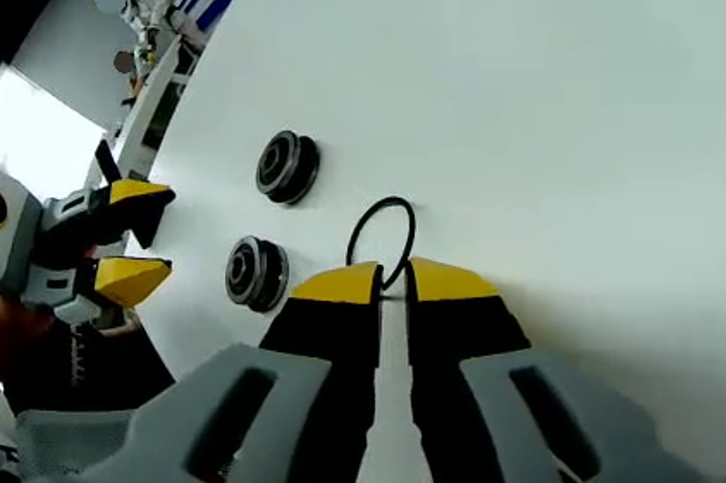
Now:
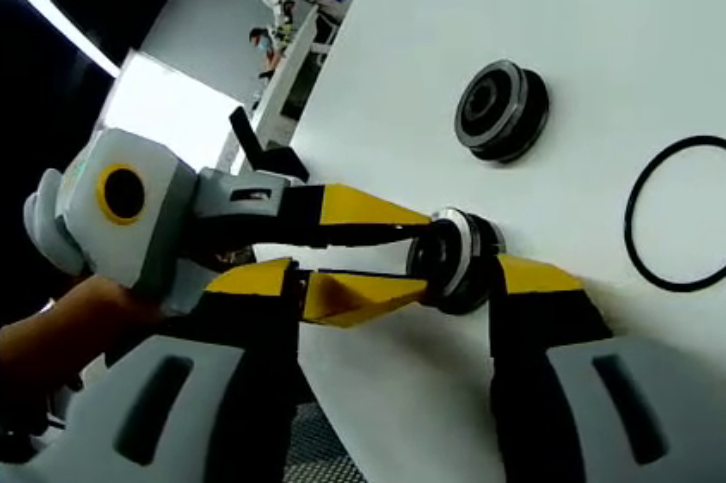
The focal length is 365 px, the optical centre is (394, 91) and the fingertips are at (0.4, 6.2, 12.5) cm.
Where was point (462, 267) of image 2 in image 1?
[256, 277]
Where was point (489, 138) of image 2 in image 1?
[273, 187]
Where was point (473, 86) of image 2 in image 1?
[267, 149]
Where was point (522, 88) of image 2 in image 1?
[296, 152]
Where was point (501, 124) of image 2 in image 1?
[280, 178]
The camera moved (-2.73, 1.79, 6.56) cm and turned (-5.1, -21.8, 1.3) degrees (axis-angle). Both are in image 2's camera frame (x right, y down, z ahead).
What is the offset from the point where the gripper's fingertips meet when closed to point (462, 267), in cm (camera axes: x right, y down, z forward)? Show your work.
In image 1: (256, 277)
Lens distortion: too large to triangulate
Depth: about 11.7 cm
Right of the camera: about 2.4 cm
Down from the camera: about 6.3 cm
From the fingertips = (right, down, depth) - fingertips = (2.4, 6.3, 11.7) - (0.4, 6.2, 12.5) = (2.0, 0.1, -0.8) cm
Between the fingers? maybe
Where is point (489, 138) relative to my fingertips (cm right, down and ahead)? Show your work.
In image 1: (273, 187)
Lens distortion: too large to triangulate
Depth: about 13.9 cm
Right of the camera = (x - centre x) * depth / focal length = (489 - 394) * 13.9 / 365 = 3.6 cm
Down from the camera = (y - centre y) * depth / focal length = (138 - 91) * 13.9 / 365 = 1.8 cm
From the fingertips = (right, down, depth) - fingertips = (3.6, 1.8, 13.9) - (0.4, 6.2, 12.5) = (3.2, -4.4, 1.4) cm
Between the fingers? no
